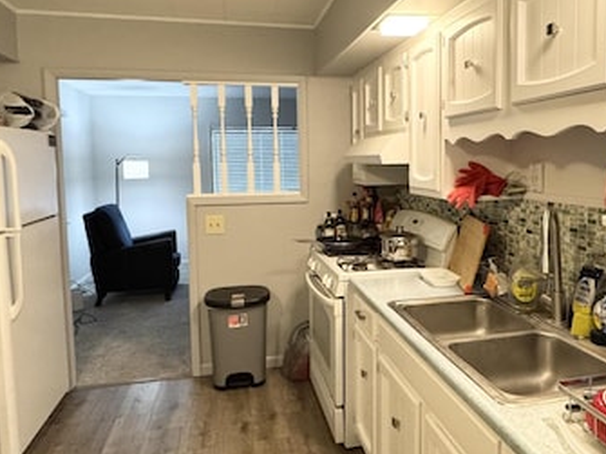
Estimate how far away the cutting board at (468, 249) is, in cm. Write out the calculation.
Opposite edges: (484, 221), (463, 291)
Physical span ≈ 32.2 cm
Span in the image = √((484 - 463)² + (291 - 221)²) = 73 px
Focal length ≈ 520 px
Depth = focal length × physical span / span in the image = 520 × 32.2 / 73 = 229.4 cm
